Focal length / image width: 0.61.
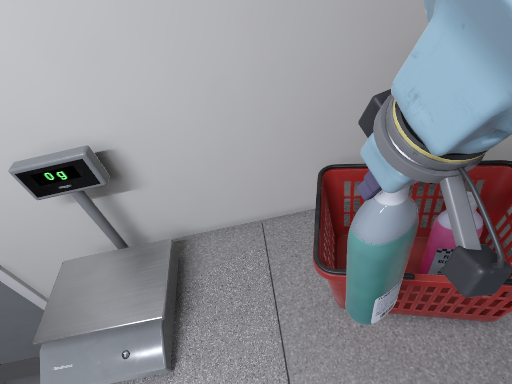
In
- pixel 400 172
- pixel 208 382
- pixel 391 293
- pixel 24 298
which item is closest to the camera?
pixel 400 172

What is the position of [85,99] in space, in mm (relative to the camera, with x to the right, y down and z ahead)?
(-362, -196, 672)

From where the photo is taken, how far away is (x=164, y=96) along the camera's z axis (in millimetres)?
687

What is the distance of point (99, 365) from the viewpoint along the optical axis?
2.355 ft

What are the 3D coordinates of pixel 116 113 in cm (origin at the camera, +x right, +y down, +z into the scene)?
(-30.9, -17.4, 70.2)

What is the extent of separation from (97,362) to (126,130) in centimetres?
53.4

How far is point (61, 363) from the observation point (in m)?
0.727

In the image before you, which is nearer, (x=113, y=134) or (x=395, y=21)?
(x=395, y=21)

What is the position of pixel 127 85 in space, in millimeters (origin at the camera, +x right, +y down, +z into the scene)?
(-269, -223, 661)

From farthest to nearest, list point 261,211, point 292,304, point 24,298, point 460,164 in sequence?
point 24,298
point 261,211
point 292,304
point 460,164

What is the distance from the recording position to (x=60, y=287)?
2.729ft

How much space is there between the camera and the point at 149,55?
625 millimetres

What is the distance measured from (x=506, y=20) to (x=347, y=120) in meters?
0.709

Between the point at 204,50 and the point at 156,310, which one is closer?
the point at 204,50

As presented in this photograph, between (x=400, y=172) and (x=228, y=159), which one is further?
(x=228, y=159)

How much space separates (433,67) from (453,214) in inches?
3.68

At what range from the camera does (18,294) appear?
44.96 inches

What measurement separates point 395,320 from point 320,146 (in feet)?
1.481

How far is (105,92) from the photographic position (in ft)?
2.186

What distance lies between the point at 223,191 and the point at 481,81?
2.614ft

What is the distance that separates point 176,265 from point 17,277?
1.984ft

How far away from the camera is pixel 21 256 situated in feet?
3.272

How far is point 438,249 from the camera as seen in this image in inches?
26.32
